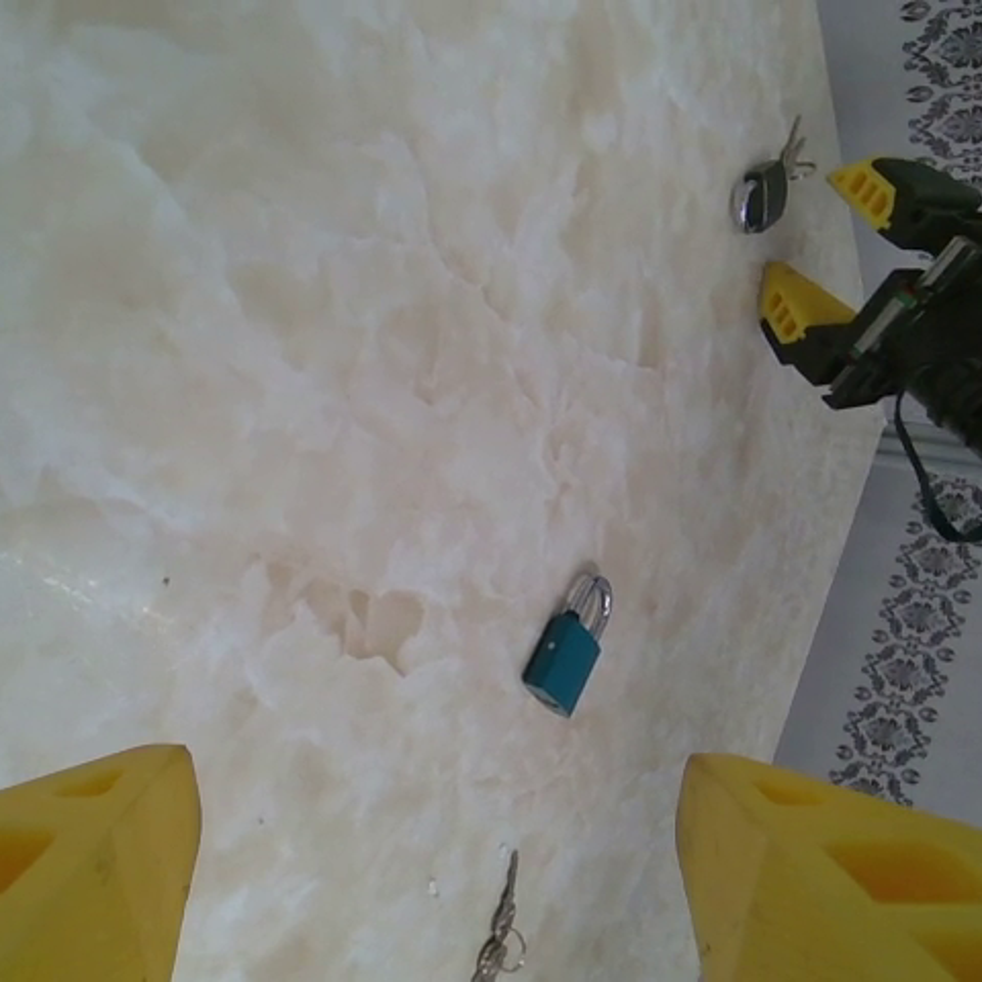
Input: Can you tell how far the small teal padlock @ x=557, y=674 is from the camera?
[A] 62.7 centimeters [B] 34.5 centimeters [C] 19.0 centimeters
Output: [B] 34.5 centimeters
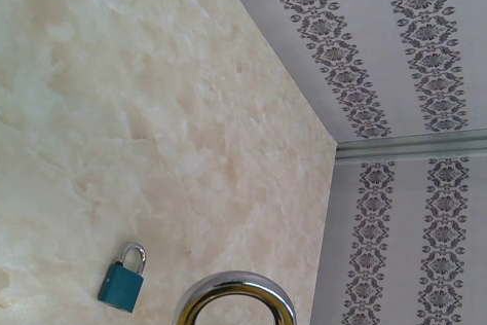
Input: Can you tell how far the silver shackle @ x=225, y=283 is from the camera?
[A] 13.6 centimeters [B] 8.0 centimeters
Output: [B] 8.0 centimeters
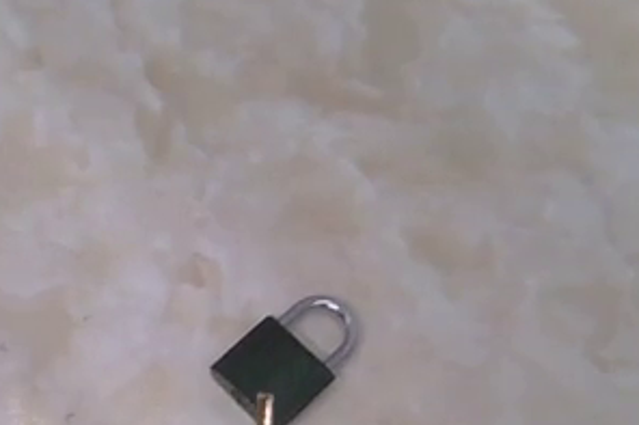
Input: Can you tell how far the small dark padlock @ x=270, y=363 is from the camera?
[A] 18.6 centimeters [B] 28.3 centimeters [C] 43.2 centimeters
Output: [B] 28.3 centimeters
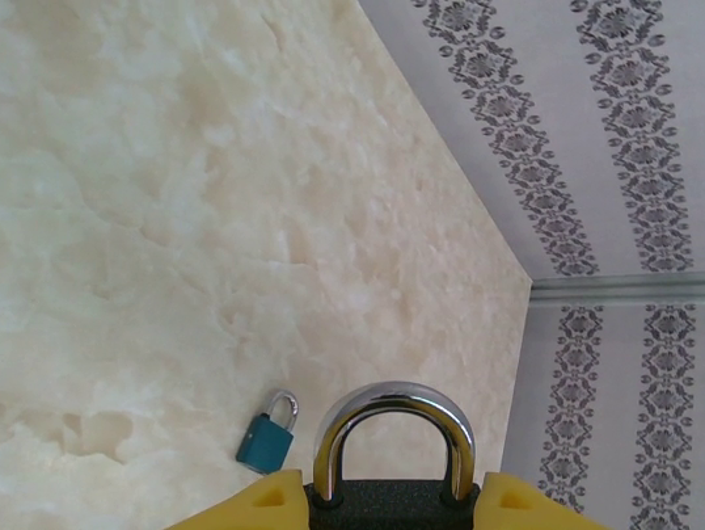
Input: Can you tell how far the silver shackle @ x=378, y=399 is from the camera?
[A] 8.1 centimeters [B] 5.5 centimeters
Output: [A] 8.1 centimeters
